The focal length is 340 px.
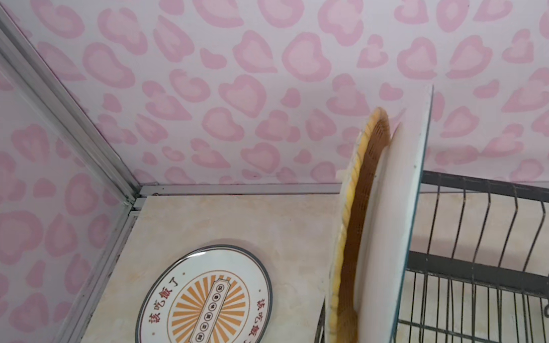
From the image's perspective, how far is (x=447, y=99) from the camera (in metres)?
0.482

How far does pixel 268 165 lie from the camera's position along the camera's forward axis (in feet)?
2.179

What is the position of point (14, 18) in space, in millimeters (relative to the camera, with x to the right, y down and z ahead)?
(-340, -192, 543)

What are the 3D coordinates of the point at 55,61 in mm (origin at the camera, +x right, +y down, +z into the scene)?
(-315, -152, 584)

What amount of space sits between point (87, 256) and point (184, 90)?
352 mm

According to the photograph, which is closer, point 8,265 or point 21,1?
point 21,1

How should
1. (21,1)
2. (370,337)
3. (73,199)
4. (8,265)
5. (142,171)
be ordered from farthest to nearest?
(142,171) > (73,199) > (8,265) > (21,1) > (370,337)

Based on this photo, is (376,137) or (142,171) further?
(142,171)

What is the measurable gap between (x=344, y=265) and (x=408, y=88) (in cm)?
38.7

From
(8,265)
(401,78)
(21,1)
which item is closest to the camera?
(401,78)

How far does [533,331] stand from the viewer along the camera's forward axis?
40.0cm

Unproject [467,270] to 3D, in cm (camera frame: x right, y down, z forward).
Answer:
(27.1, 13.2, 42.9)

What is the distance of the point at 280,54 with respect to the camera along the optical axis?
0.495m

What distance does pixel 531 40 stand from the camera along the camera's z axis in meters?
0.394

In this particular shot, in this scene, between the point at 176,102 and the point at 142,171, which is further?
the point at 142,171

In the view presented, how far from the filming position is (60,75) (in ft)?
1.973

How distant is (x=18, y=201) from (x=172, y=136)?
0.229m

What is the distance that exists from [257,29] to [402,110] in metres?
0.243

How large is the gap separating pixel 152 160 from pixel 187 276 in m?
0.241

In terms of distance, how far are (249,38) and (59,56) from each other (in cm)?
28.9

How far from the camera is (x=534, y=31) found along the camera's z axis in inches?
15.19

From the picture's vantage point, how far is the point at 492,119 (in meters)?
0.488

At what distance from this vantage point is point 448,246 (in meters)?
0.509
